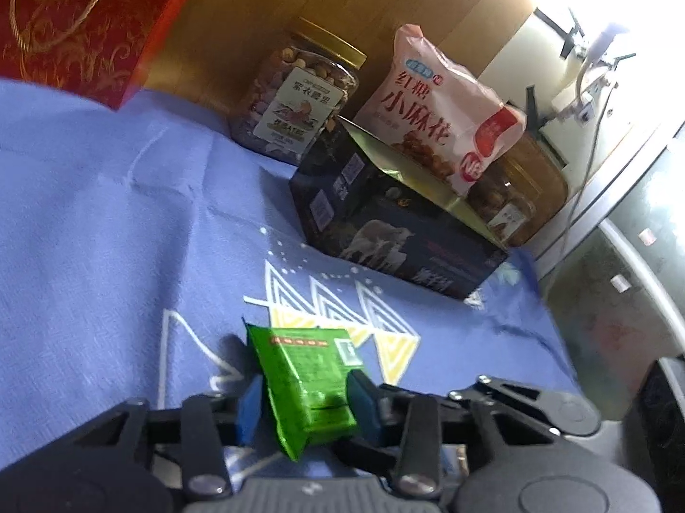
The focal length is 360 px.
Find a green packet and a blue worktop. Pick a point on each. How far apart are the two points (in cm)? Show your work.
Green packet: at (309, 388), depth ~ 13.8 cm
Blue worktop: at (41, 235), depth ~ 13.4 cm
Offset across the image ~ 14.7 cm
Depth offset = 13.8 - 13.4 = 0.4 cm
Distance = sqrt(offset across the image**2 + depth offset**2) = sqrt(14.7**2 + 0.4**2) = 14.7 cm
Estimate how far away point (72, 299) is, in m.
0.128
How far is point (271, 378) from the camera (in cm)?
14.1
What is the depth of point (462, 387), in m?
0.255
